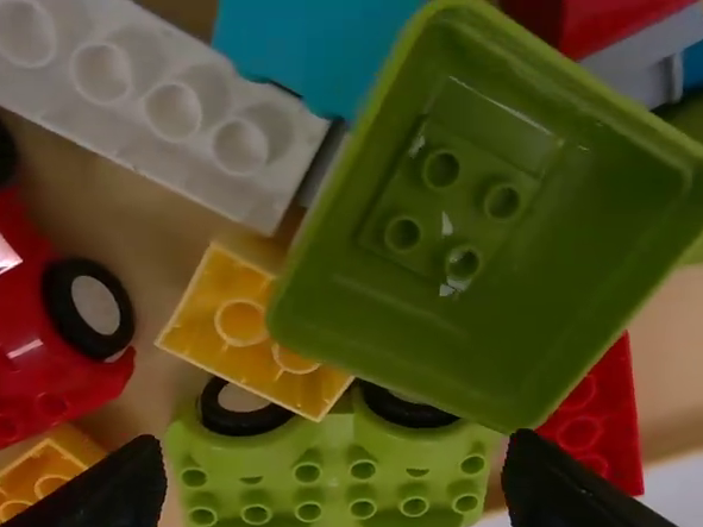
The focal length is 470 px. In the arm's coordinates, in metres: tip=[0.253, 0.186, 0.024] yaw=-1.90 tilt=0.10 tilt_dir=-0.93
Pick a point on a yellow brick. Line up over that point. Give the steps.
Yellow brick: at (255, 334)
Going straight down, the gripper lands at: (329, 377)
Offset right in the picture ~ -0.018 m
Offset up in the picture ~ 0.014 m
Picture right, in the arm's axes = (cos(yaw), sin(yaw)) = (cos(-1.90), sin(-1.90)) = (-0.323, -0.946)
Picture up, in the arm's axes = (-sin(yaw), cos(yaw)) = (0.946, -0.323)
Move = offset right * picture right + offset up * picture up = -0.018 * (-0.323, -0.946) + 0.014 * (0.946, -0.323) = (0.019, 0.013) m
Target = tip + move = (0.253, 0.186) + (0.019, 0.013) = (0.272, 0.199) m
Distance to move = sqrt(0.019**2 + 0.013**2) = 0.023 m
Lined up before moving (within 0.02 m)? 0.023 >= 0.02, so no
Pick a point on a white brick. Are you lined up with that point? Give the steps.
White brick: at (139, 89)
Going straight down, the gripper lands at: (329, 377)
Offset right in the picture ~ -0.042 m
Offset up in the picture ~ 0.070 m
Picture right, in the arm's axes = (cos(yaw), sin(yaw)) = (cos(-1.90), sin(-1.90)) = (-0.323, -0.946)
Picture up, in the arm's axes = (-sin(yaw), cos(yaw)) = (0.946, -0.323)
Move = offset right * picture right + offset up * picture up = -0.042 * (-0.323, -0.946) + 0.070 * (0.946, -0.323) = (0.080, 0.017) m
Target = tip + move = (0.253, 0.186) + (0.080, 0.017) = (0.333, 0.203) m
Distance to move = sqrt(0.080**2 + 0.017**2) = 0.082 m
Lined up (within 0.02 m)? 0.082 >= 0.02, so no
